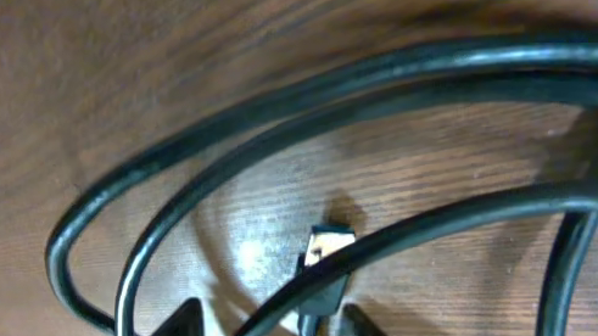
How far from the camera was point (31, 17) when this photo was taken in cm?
12.8

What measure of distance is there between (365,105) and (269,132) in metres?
0.025

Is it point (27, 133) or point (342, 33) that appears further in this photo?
point (27, 133)

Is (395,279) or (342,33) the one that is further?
(395,279)

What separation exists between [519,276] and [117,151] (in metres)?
0.131

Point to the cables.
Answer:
[569,62]

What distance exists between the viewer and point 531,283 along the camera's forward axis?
102 mm

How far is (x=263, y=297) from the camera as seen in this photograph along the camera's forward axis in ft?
0.466

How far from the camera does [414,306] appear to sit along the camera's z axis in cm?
11.9

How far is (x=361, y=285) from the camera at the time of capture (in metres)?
0.123

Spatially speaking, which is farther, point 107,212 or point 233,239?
point 107,212

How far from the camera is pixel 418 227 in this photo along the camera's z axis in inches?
3.34

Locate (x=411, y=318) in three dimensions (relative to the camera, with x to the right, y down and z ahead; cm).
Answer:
(3.4, 4.6, 12.1)

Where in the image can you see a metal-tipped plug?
(325, 247)

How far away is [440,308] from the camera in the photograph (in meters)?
0.116

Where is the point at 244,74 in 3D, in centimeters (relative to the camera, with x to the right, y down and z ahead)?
(-1.5, -2.5, 10.8)

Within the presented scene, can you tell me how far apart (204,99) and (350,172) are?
4.8 cm

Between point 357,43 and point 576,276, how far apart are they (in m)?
0.074

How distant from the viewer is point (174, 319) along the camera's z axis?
79 millimetres
